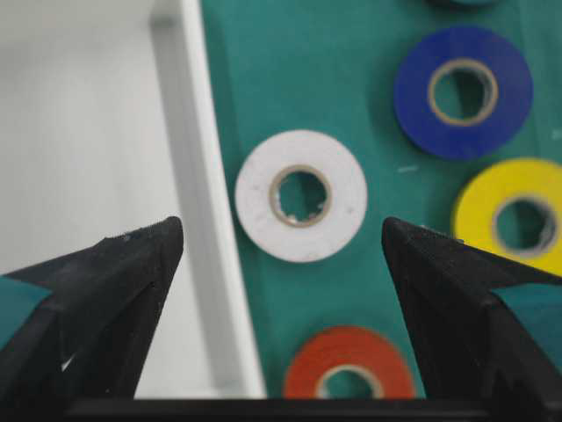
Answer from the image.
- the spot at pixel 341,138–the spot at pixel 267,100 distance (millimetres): 50
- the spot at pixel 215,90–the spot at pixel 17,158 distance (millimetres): 147
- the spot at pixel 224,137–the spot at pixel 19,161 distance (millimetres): 146
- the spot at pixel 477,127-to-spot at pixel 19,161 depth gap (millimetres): 67
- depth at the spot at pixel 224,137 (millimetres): 348
